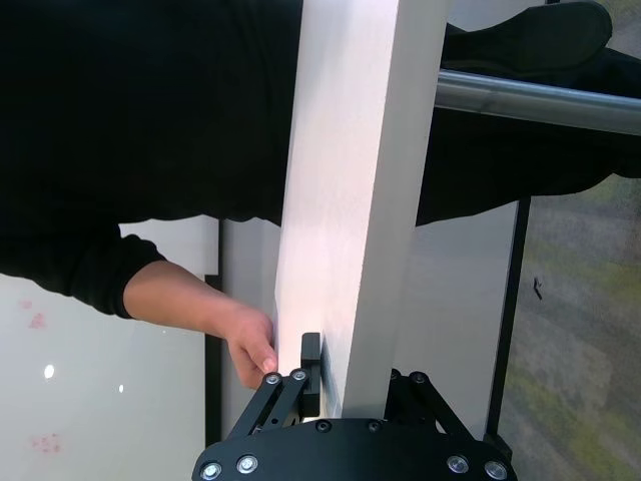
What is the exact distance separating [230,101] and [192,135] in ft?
0.215

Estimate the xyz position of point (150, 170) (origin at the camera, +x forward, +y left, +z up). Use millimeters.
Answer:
(516, 218, 97)

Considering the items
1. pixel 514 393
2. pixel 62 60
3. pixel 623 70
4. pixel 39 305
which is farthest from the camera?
pixel 514 393

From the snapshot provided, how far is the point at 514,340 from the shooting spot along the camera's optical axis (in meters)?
1.416

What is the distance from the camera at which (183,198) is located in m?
0.563

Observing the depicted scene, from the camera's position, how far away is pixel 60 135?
46.5 cm

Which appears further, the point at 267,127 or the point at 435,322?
the point at 435,322

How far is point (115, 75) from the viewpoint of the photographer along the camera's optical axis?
45.3cm

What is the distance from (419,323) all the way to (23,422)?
1373 mm

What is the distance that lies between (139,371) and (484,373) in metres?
1.252

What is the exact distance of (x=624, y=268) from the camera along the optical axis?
95.5 cm

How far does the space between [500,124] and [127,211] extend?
548 mm

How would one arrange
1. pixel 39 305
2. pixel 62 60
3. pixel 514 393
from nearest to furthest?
pixel 62 60
pixel 39 305
pixel 514 393

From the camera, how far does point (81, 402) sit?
1294 millimetres

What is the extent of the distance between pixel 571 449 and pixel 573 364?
0.807ft

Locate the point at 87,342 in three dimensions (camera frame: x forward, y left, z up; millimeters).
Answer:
(1259, 737, -315)

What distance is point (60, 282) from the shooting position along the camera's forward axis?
561mm

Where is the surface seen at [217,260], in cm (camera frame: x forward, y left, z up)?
(124.3, 31.0, -4.9)

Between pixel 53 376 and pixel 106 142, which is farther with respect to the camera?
pixel 53 376

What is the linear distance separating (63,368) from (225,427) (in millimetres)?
568

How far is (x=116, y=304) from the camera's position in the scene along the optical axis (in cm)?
55.7

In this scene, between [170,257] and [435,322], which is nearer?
[170,257]

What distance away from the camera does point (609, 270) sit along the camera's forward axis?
3.282ft
